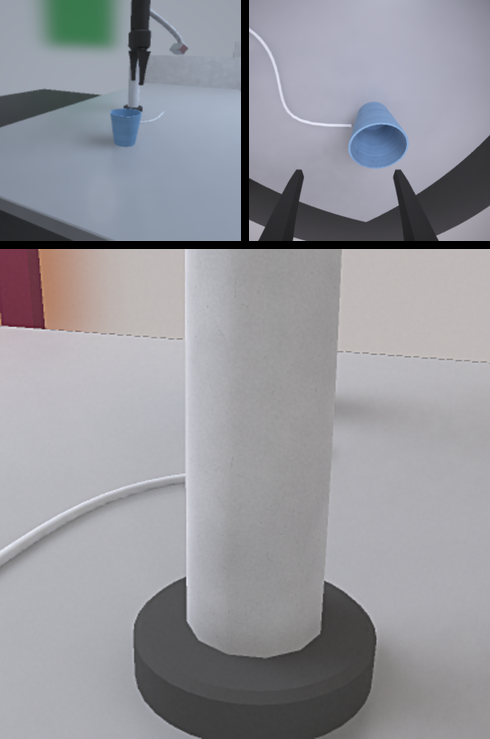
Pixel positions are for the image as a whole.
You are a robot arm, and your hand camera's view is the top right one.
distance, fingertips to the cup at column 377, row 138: 16 centimeters
